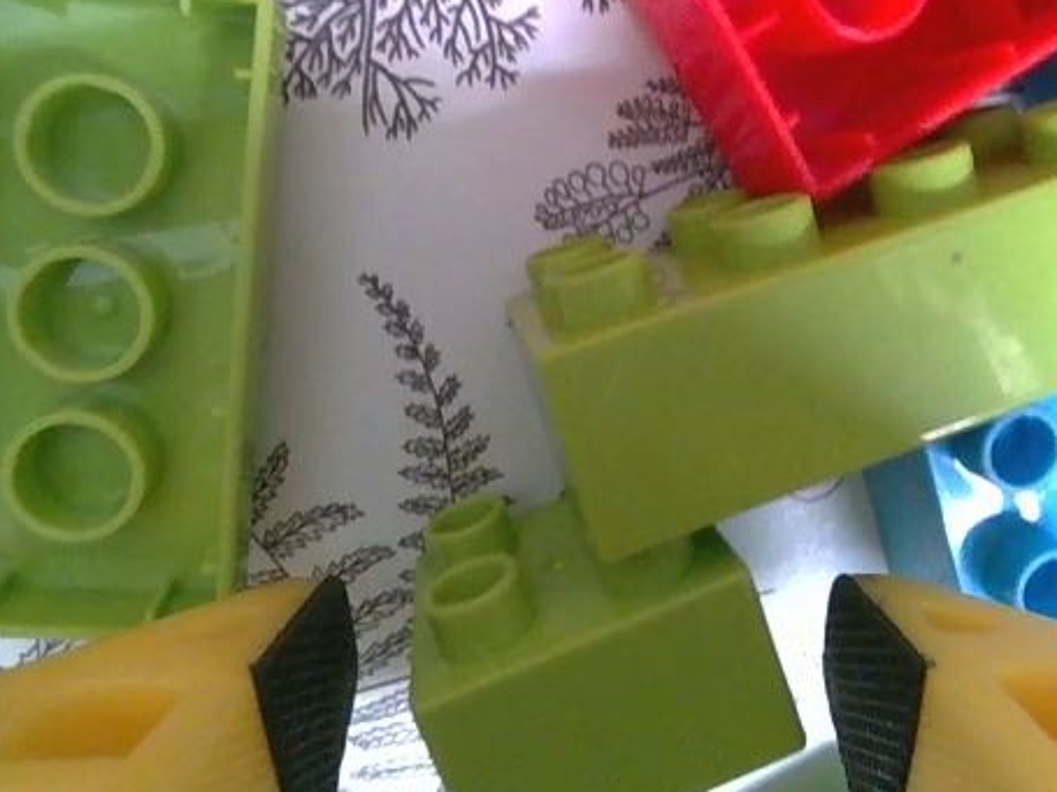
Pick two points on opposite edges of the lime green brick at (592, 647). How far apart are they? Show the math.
True span ≈ 3.0 cm
Opposite edges: (413, 709), (756, 592)
Apparent span = sqrt((756 - 413)^2 + (709 - 592)^2) = 362 px
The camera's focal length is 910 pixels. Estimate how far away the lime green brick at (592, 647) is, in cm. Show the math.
Depth = focal length * true span / apparent span = 910 * 3.0 / 362 = 7.5 cm
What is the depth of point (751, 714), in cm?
7.7
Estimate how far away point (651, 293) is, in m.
0.077
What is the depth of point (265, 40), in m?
0.083
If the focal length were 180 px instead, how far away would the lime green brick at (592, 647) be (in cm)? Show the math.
Depth = focal length * true span / apparent span = 180 * 3.0 / 362 = 1.5 cm
